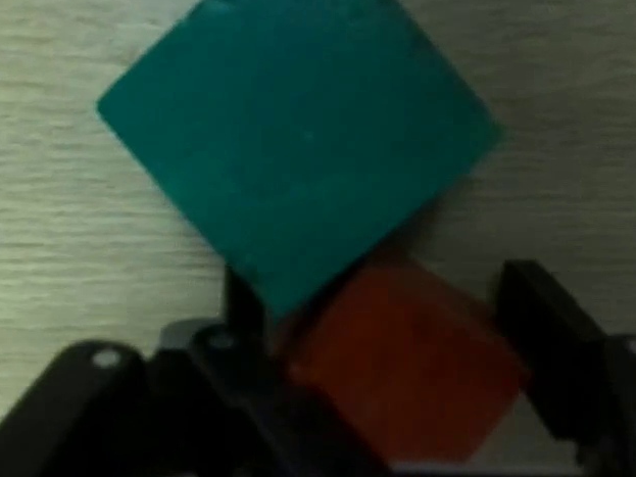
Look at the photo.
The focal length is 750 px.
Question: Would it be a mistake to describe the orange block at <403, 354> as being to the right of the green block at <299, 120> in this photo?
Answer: no

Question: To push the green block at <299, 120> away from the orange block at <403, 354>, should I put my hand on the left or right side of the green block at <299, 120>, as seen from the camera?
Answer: right

